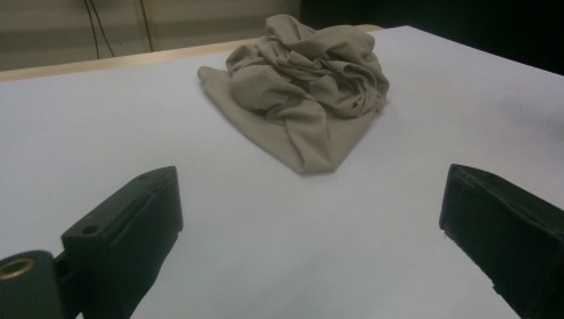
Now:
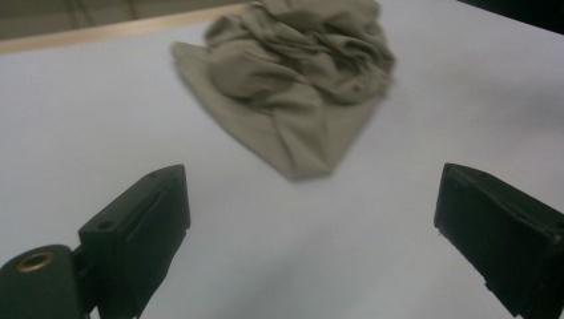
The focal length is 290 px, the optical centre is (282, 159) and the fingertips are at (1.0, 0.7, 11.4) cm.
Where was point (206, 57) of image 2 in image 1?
[228, 79]
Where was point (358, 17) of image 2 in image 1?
[356, 47]
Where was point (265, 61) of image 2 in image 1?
[278, 80]
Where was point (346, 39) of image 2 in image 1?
[346, 64]
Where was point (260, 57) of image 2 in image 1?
[274, 77]
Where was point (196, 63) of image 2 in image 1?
[219, 83]
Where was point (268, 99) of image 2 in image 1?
[280, 111]
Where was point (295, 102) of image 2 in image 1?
[303, 113]
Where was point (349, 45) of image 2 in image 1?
[349, 69]
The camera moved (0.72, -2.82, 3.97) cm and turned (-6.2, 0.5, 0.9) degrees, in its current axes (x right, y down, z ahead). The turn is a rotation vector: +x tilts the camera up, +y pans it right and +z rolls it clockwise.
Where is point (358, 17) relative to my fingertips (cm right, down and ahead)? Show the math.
Match in image 1: (356, 47)
Lens distortion: small
Without the rotation = (356, 47) rotated by (6.2, -0.5, -0.9) degrees = (355, 8)
Parallax in y = 8 - 17 = -9 px, too small to triangulate
Depth ~ 24.6 cm
Right of the camera ~ 6.5 cm
Down from the camera ~ -12.2 cm
Offset = (right, down, depth) - fingertips = (6.5, -12.2, 24.6) - (1.0, 0.7, 11.4) = (5.5, -12.9, 13.2) cm
Would closing now pinch that exact spot? no
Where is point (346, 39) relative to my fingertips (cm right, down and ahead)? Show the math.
Match in image 1: (346, 64)
Lens distortion: small
Without the rotation = (346, 64) rotated by (6.2, -0.5, -0.9) degrees = (344, 27)
Parallax in y = 27 - 39 = -12 px
Pixels from centre = 27 - 159 = -132 px
Depth = (focal length * move down - pixels from centre * move ahead) / parallax = (290 * (-2.82) - (-132) * 3.97) / (-12) = (-817.8 - (-524.04)) / (-12) = -293.76 / (-12) = 24.5 cm
Right of the camera ~ 5.5 cm
Down from the camera ~ -10.3 cm
Offset = (right, down, depth) - fingertips = (5.5, -10.3, 24.5) - (1.0, 0.7, 11.4) = (4.5, -11.0, 13.1) cm
Would closing now pinch that exact spot? no
